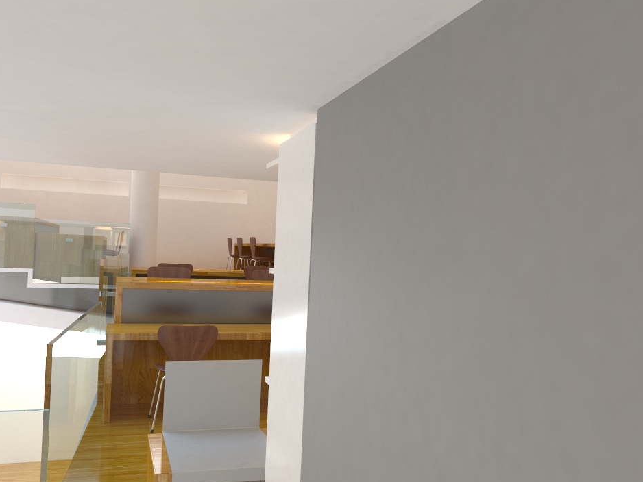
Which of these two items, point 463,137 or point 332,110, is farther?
point 332,110

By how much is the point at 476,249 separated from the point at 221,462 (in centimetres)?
197

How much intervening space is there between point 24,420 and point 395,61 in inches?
89.3

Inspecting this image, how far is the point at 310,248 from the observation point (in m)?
1.47

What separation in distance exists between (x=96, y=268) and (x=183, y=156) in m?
5.63

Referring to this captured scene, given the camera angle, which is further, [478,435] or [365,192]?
[365,192]

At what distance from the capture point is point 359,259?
1161mm

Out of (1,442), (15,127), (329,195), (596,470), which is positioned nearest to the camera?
(596,470)

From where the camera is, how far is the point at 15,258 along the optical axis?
7082 mm

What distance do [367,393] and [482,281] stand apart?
41 cm

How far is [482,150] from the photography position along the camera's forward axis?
2.57 feet

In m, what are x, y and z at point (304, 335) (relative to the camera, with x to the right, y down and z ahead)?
(-0.04, 0.23, 1.48)

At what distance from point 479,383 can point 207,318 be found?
13.7ft

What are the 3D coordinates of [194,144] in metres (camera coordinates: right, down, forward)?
(-0.42, -0.32, 2.03)

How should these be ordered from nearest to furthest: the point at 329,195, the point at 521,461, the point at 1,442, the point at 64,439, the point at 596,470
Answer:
the point at 596,470 → the point at 521,461 → the point at 329,195 → the point at 1,442 → the point at 64,439

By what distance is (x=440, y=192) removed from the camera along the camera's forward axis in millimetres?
883

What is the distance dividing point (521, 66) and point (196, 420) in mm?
2511

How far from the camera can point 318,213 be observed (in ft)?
4.63

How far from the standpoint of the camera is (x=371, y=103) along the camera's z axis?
114 centimetres

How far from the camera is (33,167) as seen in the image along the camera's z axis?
34.7 ft

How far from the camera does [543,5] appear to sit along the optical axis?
2.25 feet

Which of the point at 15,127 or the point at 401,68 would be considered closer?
the point at 401,68

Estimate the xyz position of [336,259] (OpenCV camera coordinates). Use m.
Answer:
(0.03, 0.04, 1.28)
